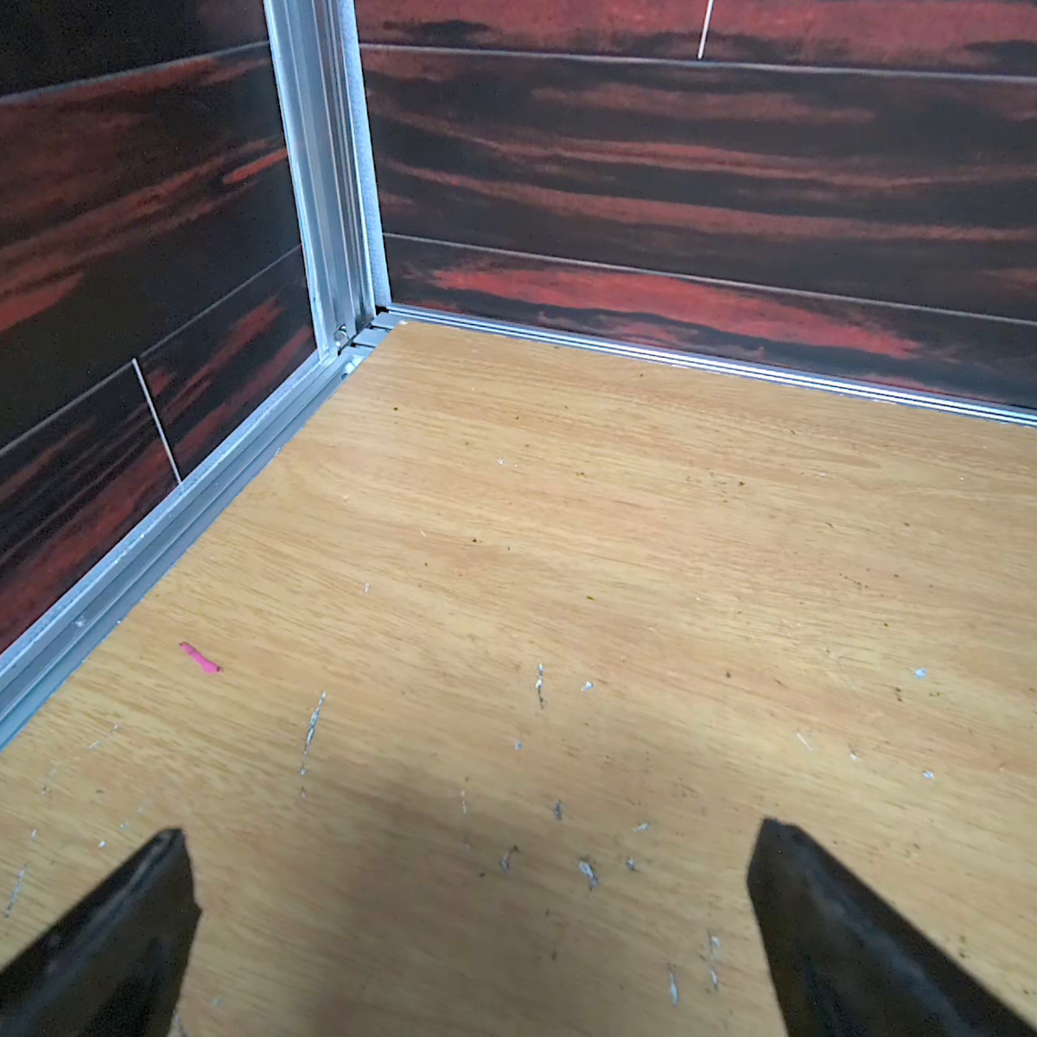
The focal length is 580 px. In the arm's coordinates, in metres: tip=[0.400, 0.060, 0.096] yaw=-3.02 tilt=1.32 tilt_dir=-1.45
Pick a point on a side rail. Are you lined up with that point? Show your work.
Side rail: pixel (19, 683)
Going straight down, the gripper lands at: (458, 1005)
Offset right in the image ~ -0.187 m
Offset up in the image ~ 0.104 m
Image right, in the arm's axes = (cos(yaw), sin(yaw)) = (cos(-3.02), sin(-3.02)) = (-0.993, -0.121)
Image up, in the arm's axes = (-sin(yaw), cos(yaw)) = (0.121, -0.993)
Move = offset right * image right + offset up * image up = -0.187 * (-0.993, -0.121) + 0.104 * (0.121, -0.993) = (0.198, -0.081) m
Target = tip + move = (0.400, 0.060) + (0.198, -0.081) = (0.598, -0.021) m
Length of the move = sqrt(0.198**2 + (-0.081)**2) = 0.214 m
Lined up (within 0.02 m)? 0.214 >= 0.02, so no
